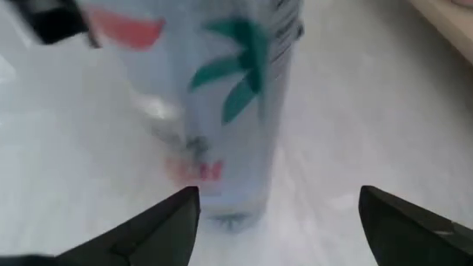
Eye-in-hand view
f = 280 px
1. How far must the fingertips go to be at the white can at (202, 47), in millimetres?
63 millimetres.
